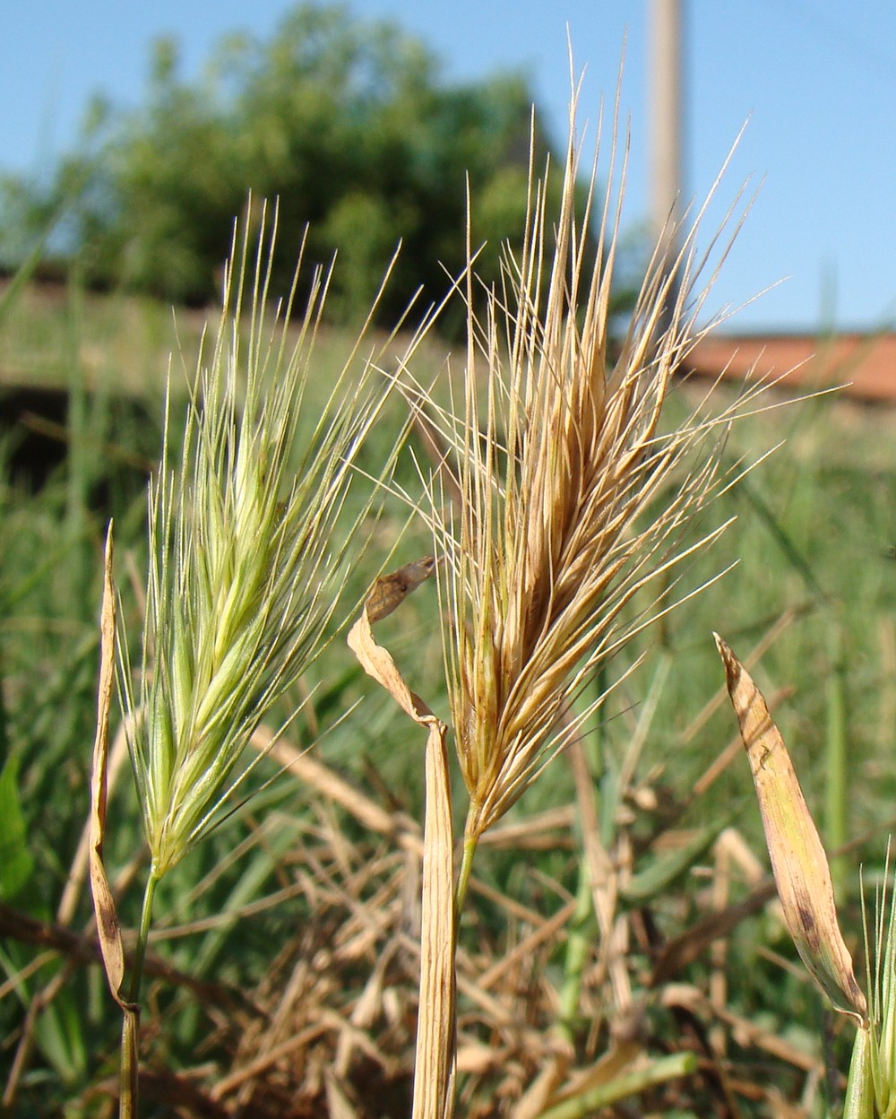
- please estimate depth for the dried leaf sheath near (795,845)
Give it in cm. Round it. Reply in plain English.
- The range from the camera to the dried leaf sheath near (795,845) is 20 cm.
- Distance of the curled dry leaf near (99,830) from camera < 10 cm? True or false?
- False
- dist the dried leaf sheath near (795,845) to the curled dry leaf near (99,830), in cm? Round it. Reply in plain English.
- The direct distance between the dried leaf sheath near (795,845) and the curled dry leaf near (99,830) works out to 8 cm.
